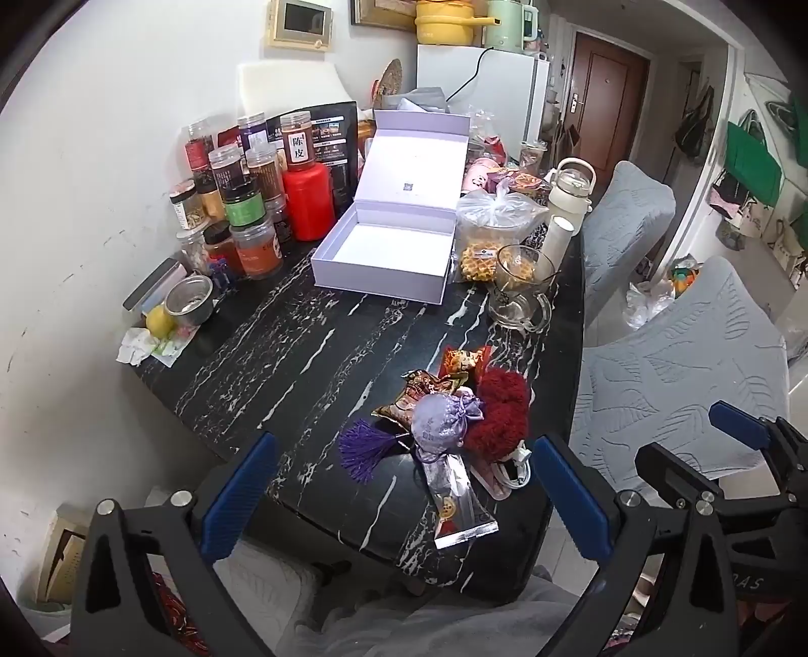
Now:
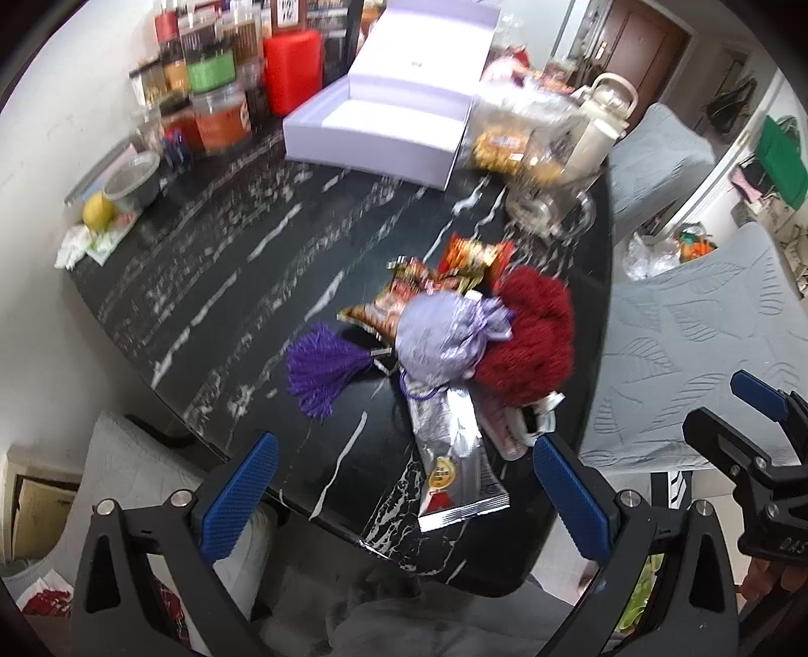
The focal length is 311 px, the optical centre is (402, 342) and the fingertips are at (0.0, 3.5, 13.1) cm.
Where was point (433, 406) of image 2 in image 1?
[438, 466]
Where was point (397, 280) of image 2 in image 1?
[409, 387]
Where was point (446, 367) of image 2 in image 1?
[443, 441]
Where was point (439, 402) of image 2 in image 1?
[442, 463]
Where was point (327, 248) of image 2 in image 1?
[358, 362]
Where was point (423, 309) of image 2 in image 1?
[427, 405]
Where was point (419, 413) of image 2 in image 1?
[430, 471]
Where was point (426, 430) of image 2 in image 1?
[435, 482]
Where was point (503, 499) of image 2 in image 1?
[493, 525]
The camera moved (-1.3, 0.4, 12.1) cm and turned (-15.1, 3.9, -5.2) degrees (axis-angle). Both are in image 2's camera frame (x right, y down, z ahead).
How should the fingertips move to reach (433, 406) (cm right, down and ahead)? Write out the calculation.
Match in image 1: (438, 466)
Lens distortion: too large to triangulate
Estimated depth: about 20.6 cm
Right of the camera = (x - centre x) * depth / focal length = (433 - 402) * 20.6 / 311 = 2.1 cm
Down from the camera = (y - centre y) * depth / focal length = (406 - 342) * 20.6 / 311 = 4.2 cm
From the fingertips = (right, down, depth) - fingertips = (2.1, 4.2, 20.6) - (0.0, 3.5, 13.1) = (2.1, 0.7, 7.5) cm
Would closing now pinch that exact spot? no
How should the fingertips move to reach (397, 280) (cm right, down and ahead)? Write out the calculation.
Match in image 1: (409, 387)
Lens distortion: too large to triangulate
Estimated depth: about 23.7 cm
Right of the camera = (x - centre x) * depth / focal length = (397 - 402) * 23.7 / 311 = -0.4 cm
Down from the camera = (y - centre y) * depth / focal length = (280 - 342) * 23.7 / 311 = -4.7 cm
From the fingertips = (right, down, depth) - fingertips = (-0.4, -4.7, 23.7) - (0.0, 3.5, 13.1) = (-0.4, -8.2, 10.6) cm
Would closing now pinch that exact spot? no
